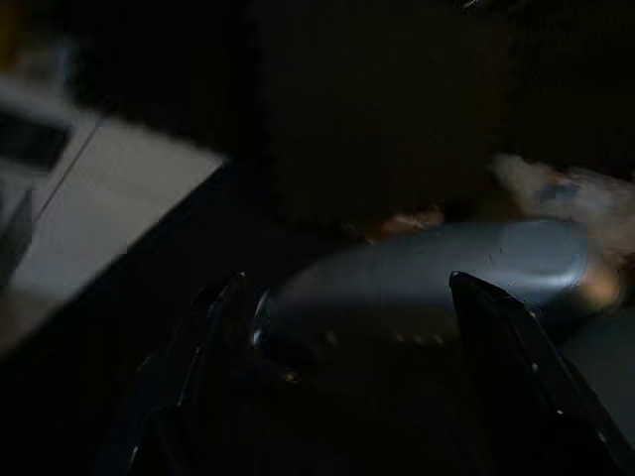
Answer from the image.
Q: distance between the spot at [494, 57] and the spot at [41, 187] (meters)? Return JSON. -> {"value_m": 1.033}
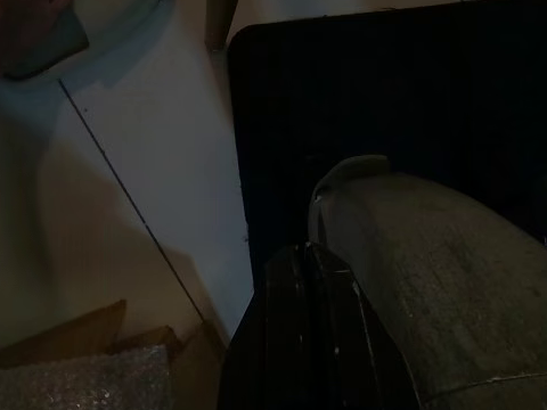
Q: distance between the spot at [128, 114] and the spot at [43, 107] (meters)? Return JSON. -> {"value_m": 0.095}
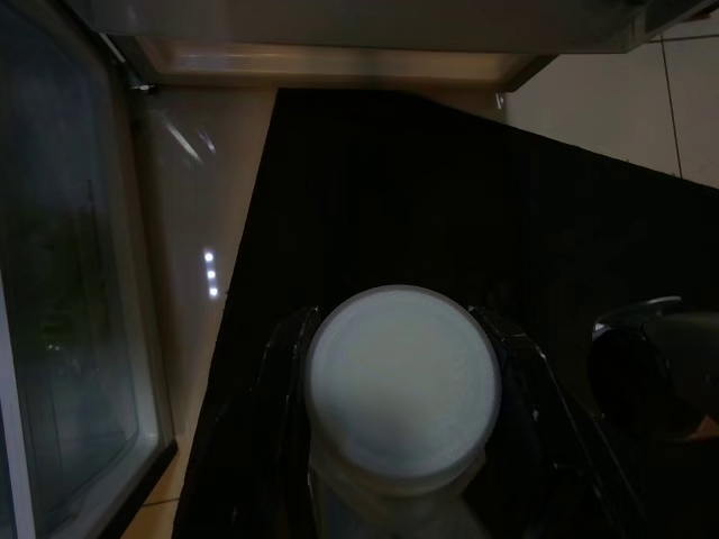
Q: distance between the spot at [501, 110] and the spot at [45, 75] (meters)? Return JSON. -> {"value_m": 0.567}
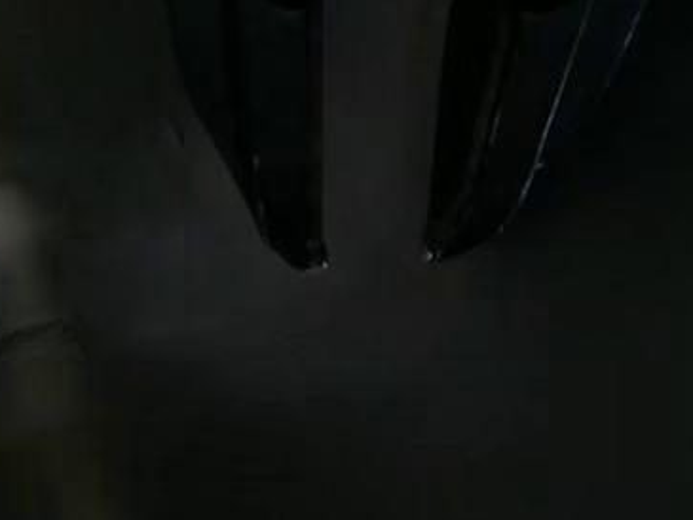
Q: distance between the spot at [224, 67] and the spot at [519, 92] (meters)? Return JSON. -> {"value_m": 0.029}
